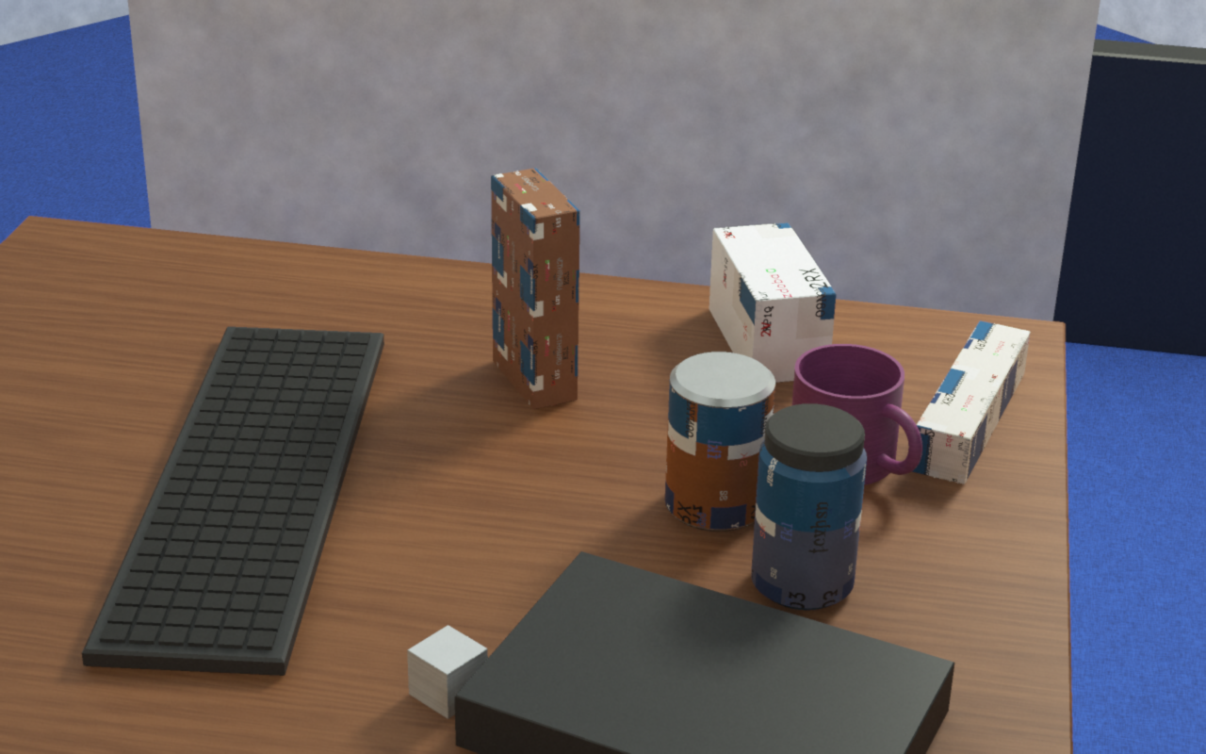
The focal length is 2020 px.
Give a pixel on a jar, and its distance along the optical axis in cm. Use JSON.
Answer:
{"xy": [808, 506], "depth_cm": 131.0}

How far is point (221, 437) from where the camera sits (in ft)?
4.931

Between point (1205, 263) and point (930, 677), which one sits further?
point (1205, 263)

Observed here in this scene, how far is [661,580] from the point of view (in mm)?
1317

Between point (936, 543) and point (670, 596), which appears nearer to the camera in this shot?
point (670, 596)

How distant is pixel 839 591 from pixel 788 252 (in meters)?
0.388

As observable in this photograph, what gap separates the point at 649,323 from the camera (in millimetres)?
1704

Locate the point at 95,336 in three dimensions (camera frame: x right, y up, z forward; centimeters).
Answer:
(-41.9, 3.3, 166.6)

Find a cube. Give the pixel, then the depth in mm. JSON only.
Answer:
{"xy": [443, 668], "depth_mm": 1240}

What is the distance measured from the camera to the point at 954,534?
1.439 metres

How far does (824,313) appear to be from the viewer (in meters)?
1.598

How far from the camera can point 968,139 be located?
77.30 inches

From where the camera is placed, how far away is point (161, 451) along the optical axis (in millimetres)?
1515

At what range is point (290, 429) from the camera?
152.0cm

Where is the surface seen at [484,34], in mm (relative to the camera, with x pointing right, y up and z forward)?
(-118, 340, 2004)

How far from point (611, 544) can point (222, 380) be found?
0.359 metres

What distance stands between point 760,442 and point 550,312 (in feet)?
0.727

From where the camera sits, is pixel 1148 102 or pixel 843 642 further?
pixel 1148 102

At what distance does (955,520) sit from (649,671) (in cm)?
32.5
